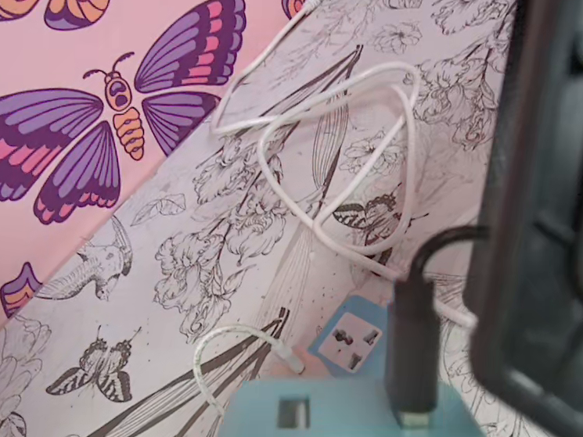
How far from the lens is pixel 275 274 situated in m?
0.46

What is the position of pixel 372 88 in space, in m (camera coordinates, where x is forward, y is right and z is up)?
(0.569, 0.088, 0.125)

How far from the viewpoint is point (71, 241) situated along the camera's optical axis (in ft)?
2.07

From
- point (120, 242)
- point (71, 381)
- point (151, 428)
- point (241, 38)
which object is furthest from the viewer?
point (241, 38)

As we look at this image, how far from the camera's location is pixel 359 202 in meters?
0.47

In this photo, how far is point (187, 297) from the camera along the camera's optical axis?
483mm

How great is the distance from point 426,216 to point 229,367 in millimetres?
195

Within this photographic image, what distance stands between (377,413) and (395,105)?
48.9cm

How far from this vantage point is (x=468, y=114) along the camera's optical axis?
485 mm

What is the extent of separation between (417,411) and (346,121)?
496 mm

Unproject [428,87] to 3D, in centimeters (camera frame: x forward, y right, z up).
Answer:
(53.3, 13.9, 12.0)

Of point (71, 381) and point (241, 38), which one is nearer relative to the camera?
point (71, 381)

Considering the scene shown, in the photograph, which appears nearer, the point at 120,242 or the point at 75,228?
the point at 120,242

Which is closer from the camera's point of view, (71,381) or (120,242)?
(71,381)

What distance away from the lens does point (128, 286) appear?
1.721 ft

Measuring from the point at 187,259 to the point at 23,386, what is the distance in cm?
18.0

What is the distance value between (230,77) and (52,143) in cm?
23.0

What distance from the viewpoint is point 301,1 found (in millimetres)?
759

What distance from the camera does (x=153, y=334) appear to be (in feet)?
1.54

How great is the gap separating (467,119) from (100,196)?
415 millimetres

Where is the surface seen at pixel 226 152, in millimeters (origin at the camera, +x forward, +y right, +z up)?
(603, -68, 65)

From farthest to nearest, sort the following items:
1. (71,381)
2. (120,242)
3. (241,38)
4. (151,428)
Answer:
(241,38), (120,242), (71,381), (151,428)

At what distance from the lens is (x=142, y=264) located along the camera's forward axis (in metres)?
0.54
